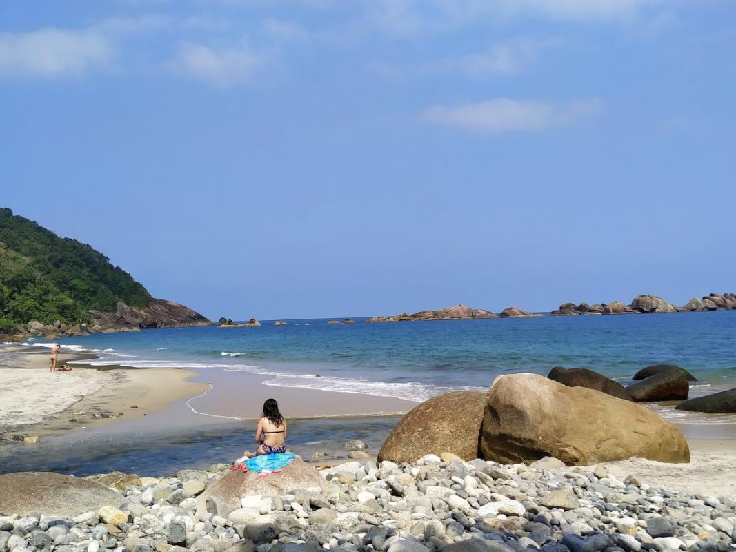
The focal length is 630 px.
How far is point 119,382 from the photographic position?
24.4 m

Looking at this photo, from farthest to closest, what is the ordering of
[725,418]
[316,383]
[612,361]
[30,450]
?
[612,361], [316,383], [725,418], [30,450]

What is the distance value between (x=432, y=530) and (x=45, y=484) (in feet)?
15.0

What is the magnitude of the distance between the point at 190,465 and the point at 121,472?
150 cm

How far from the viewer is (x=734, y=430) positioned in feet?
45.5

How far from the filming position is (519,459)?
10062mm

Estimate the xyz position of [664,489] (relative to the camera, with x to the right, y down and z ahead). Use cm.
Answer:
(367, 264, 788)

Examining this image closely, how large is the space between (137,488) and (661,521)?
6301 millimetres

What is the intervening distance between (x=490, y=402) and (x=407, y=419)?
144 cm

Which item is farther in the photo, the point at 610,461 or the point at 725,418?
the point at 725,418

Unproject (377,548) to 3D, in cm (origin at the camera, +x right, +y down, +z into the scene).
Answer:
(8, 240, 555)

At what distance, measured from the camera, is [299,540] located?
227 inches

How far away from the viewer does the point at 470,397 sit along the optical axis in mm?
10959

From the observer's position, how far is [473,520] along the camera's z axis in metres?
6.42

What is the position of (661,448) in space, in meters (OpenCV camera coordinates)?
(4.70, 2.76, 10.17)

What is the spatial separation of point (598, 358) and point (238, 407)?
23.3 metres

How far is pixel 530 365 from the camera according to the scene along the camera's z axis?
30721 mm

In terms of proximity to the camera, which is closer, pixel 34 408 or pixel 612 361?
pixel 34 408

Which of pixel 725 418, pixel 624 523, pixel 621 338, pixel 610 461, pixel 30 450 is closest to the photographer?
pixel 624 523

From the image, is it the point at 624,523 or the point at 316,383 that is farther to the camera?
the point at 316,383

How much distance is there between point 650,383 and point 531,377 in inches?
421

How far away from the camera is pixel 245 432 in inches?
564

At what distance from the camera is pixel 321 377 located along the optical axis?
2784 centimetres
